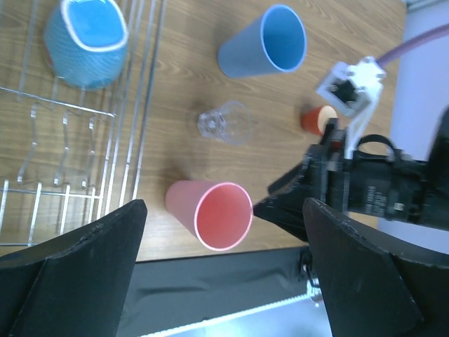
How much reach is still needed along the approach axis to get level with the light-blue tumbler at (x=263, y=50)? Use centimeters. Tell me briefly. 27.0 centimeters or so.
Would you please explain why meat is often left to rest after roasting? Resting helps the meat keep its juices when it is sliced.
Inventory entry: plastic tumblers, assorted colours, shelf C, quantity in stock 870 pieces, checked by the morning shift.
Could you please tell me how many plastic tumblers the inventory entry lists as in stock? 870 pieces
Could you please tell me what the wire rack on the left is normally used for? Holding and drying dishes
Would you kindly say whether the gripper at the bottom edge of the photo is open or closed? The gripper is open.
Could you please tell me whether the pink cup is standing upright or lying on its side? Lying on its side
